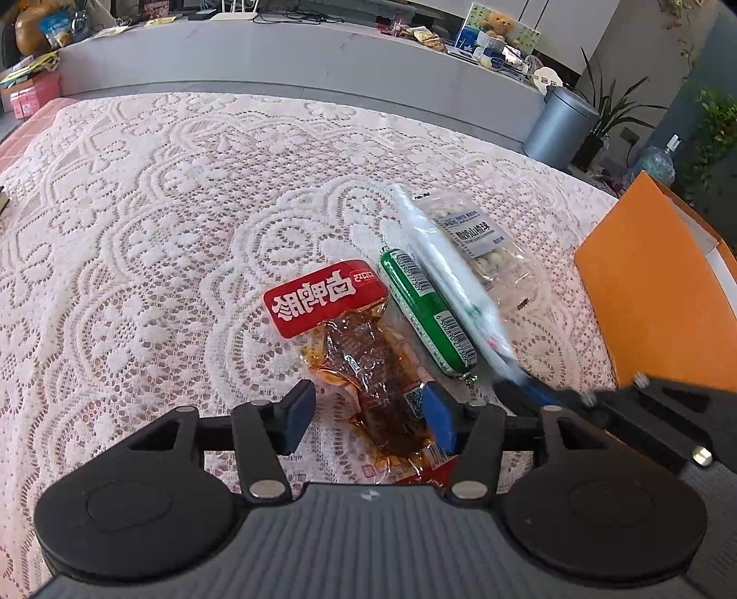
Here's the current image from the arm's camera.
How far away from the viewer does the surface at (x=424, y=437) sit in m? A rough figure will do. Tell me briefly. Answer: The z-distance from the camera to the surface at (x=424, y=437) is 0.16 m.
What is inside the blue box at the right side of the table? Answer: The box on the right is orange, not blue.
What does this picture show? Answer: A black gripper is over a table with a white lace-patterned cloth, where a few packaged items lie near an orange box, with a cluttered ledge and plants in the background.
